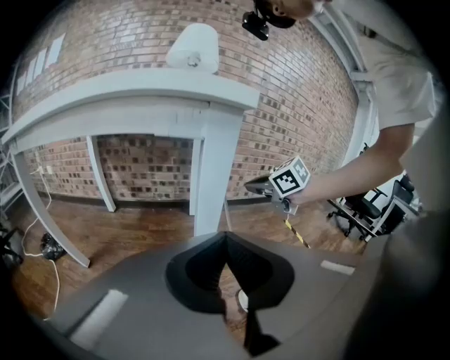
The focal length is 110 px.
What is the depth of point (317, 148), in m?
1.103
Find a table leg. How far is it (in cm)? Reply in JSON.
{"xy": [222, 126], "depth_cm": 13.6}
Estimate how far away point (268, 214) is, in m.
1.044
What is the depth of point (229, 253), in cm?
9.4
